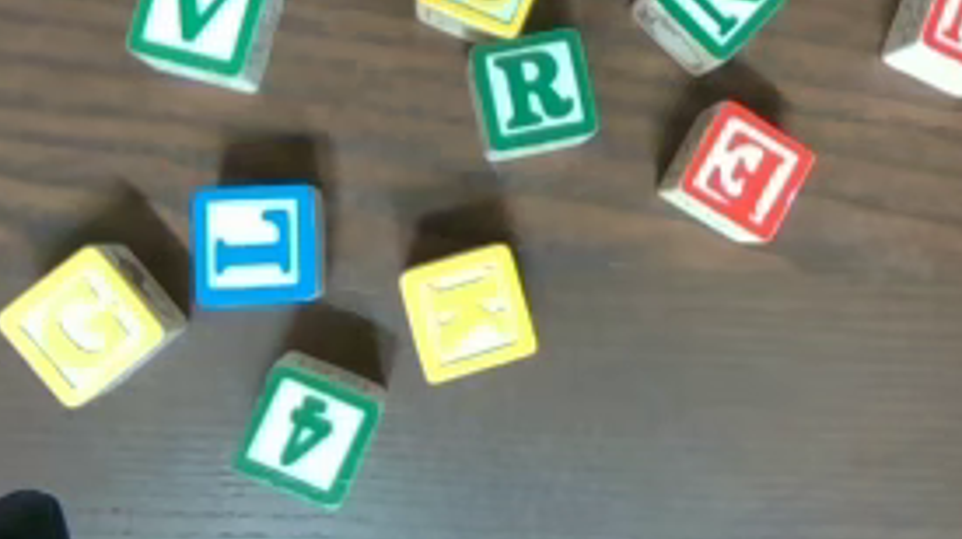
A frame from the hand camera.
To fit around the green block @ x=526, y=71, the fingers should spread 0.031 meters.
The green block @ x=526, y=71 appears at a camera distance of 0.307 meters.
